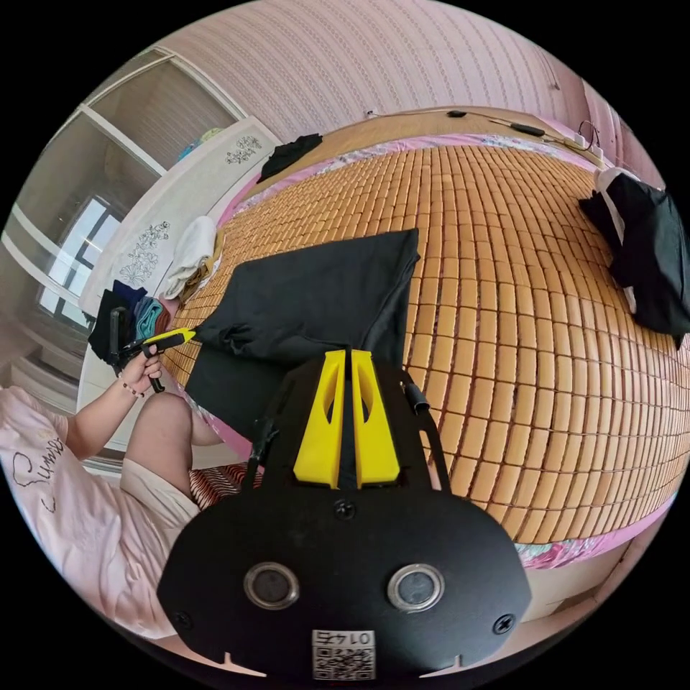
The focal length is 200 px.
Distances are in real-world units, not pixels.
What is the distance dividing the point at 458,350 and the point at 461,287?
4.09 inches

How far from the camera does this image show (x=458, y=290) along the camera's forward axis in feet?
0.91

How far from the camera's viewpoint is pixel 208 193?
1110 mm

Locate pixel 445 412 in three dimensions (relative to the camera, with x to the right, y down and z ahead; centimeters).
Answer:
(13.2, 7.8, 23.2)

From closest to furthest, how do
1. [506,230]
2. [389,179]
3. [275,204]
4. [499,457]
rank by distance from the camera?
1. [499,457]
2. [506,230]
3. [389,179]
4. [275,204]

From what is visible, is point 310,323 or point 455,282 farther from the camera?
point 310,323

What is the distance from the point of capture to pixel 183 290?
777 mm

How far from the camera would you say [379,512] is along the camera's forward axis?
4.3 cm

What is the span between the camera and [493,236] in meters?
0.28

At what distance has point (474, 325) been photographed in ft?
0.82

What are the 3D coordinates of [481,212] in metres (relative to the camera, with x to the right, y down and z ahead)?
(0.290, -0.291, 0.303)

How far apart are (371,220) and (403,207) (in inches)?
3.42

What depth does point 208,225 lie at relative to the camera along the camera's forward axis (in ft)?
2.50

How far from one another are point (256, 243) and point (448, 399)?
78.8 centimetres

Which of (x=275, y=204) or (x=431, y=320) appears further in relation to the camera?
(x=275, y=204)

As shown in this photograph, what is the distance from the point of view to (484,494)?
17.3 cm

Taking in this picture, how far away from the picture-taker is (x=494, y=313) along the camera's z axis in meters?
0.24

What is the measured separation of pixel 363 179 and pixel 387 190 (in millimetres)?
158

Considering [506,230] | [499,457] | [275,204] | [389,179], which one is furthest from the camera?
[275,204]

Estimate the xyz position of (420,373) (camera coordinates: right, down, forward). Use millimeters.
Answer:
(106, 30, 262)

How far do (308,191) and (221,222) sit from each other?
103.1cm

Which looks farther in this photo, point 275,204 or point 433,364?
point 275,204
